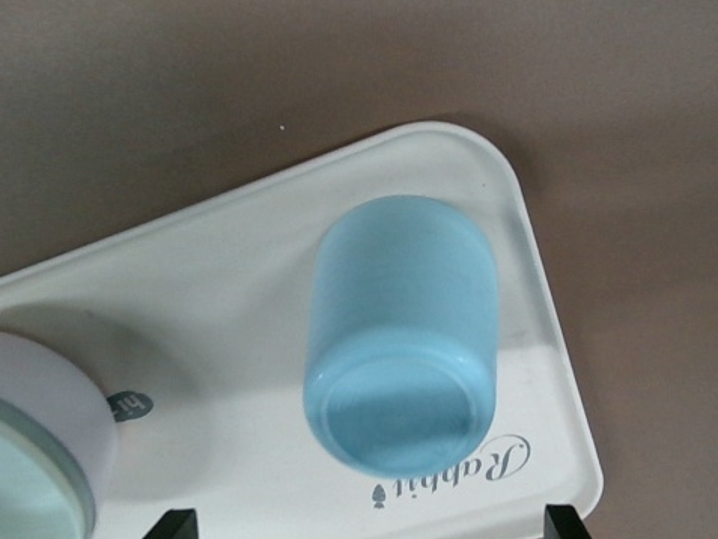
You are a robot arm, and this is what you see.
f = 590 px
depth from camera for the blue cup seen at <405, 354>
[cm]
Approx. 15.8 centimetres

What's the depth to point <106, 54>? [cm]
Approx. 21.6 centimetres

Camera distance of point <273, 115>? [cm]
Approx. 22.0 centimetres

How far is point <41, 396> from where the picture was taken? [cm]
Approx. 23.9 centimetres

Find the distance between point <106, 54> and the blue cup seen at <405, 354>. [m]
Approx. 0.153 metres

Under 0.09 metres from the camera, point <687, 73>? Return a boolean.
False

